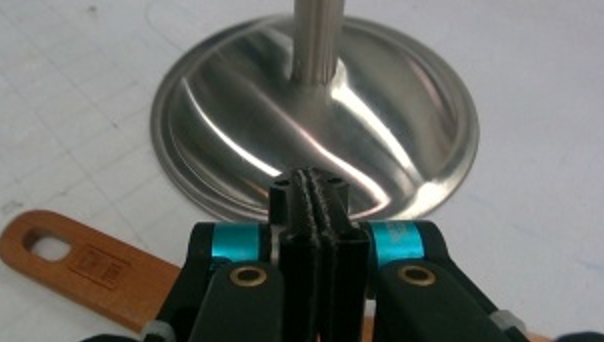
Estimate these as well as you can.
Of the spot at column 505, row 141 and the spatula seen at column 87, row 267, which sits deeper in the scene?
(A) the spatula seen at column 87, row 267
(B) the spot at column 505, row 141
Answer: (B) the spot at column 505, row 141
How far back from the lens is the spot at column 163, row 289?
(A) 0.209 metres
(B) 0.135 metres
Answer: (B) 0.135 metres
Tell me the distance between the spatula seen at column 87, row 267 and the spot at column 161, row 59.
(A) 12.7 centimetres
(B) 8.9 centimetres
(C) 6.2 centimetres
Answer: (A) 12.7 centimetres
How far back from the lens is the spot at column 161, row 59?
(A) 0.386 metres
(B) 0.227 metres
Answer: (B) 0.227 metres
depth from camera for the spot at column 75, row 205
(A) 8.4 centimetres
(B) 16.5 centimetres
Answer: (B) 16.5 centimetres
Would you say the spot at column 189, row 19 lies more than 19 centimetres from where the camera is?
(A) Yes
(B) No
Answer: (A) Yes
